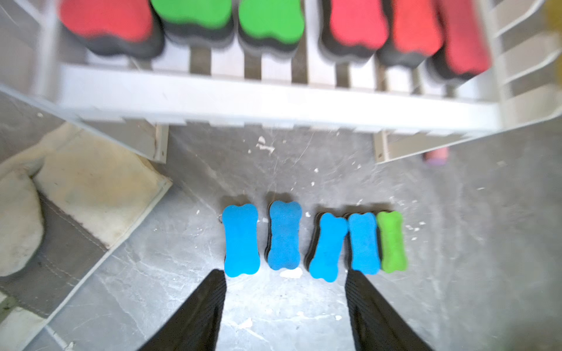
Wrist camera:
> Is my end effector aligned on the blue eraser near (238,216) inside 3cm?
No
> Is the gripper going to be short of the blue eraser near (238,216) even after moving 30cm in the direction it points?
No
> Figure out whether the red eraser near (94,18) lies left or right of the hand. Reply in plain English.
My answer: left.
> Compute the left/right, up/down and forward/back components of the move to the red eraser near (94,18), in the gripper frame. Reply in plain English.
The gripper should go 8.5cm left, 10.5cm up and 4.5cm forward.
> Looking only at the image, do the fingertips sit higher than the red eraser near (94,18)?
No.
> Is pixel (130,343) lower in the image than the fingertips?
Yes.
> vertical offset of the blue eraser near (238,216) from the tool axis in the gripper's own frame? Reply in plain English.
It's 5.3cm down.
